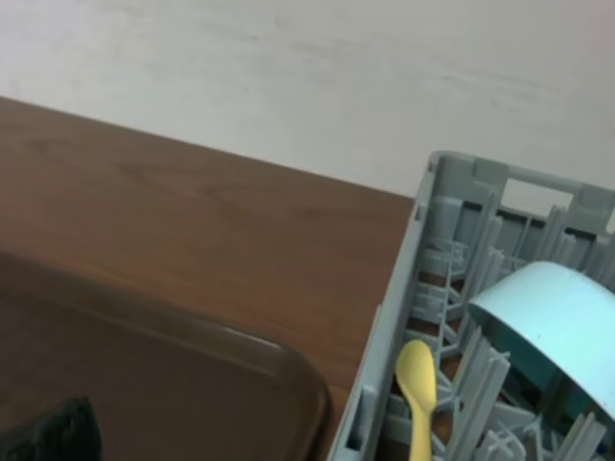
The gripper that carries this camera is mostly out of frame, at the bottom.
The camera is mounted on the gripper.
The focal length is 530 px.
In this image, is the spoon at pixel 421,429 less than 0.08 metres from the tips of the fingers?
1: Yes
2: No
2
